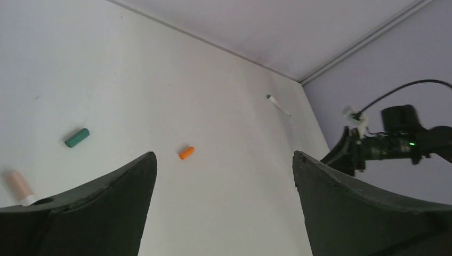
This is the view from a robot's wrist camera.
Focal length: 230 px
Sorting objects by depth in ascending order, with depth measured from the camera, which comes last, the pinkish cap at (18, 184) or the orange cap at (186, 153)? The orange cap
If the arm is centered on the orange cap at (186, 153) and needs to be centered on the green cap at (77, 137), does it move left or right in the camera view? Left
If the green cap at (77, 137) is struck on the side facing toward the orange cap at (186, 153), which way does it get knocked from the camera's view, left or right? Left
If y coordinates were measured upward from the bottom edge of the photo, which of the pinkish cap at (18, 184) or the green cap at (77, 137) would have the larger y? The green cap
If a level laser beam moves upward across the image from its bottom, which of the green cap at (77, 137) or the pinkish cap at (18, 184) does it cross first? The pinkish cap
